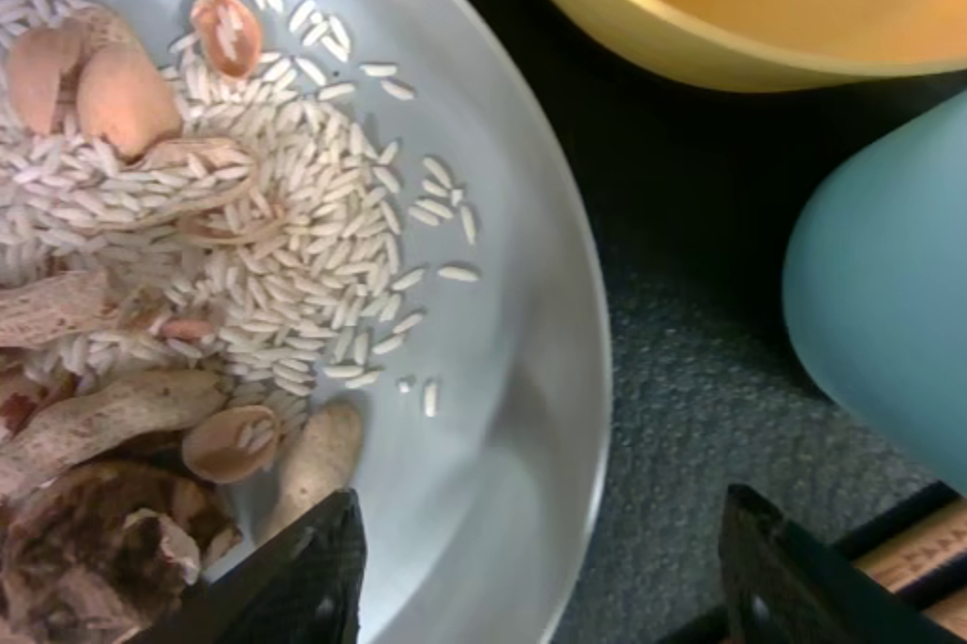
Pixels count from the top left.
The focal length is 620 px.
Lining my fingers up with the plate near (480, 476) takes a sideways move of 12 millimetres to the left.
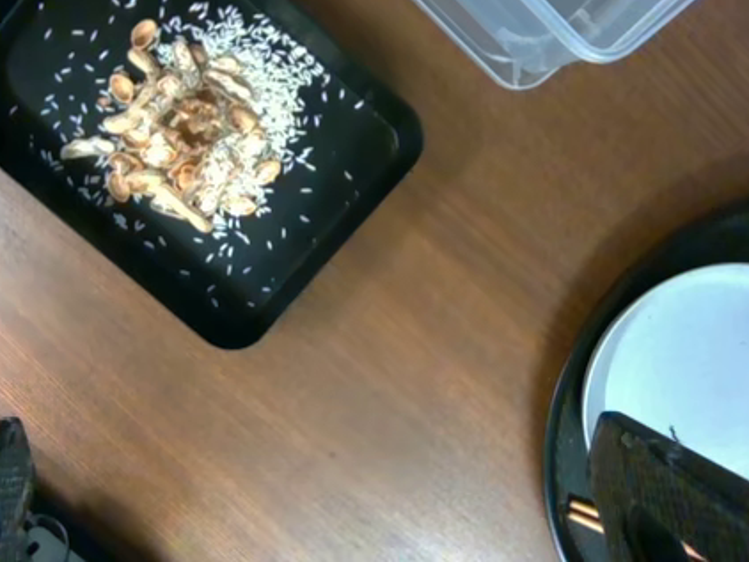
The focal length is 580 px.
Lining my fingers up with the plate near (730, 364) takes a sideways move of 279 millimetres to the right.
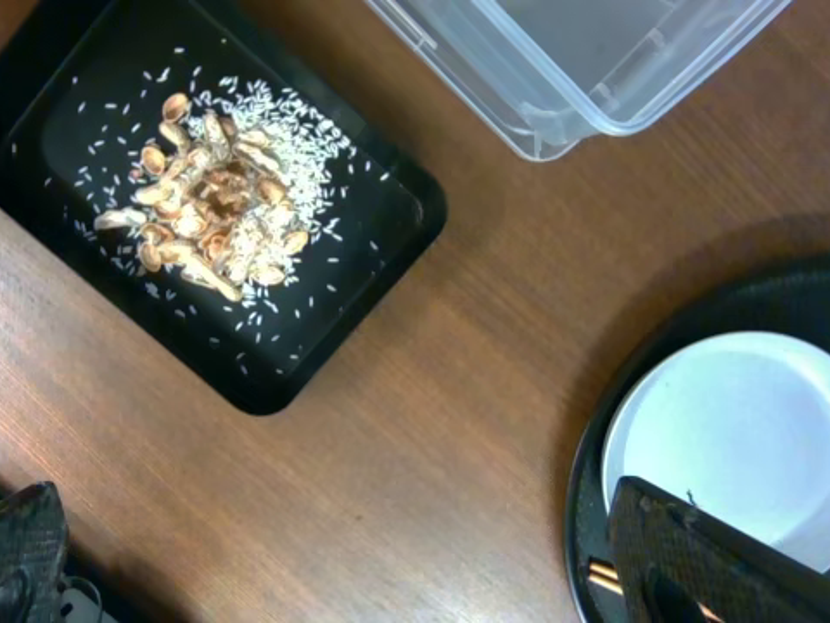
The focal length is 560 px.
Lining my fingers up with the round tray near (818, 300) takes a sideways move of 323 millimetres to the right.
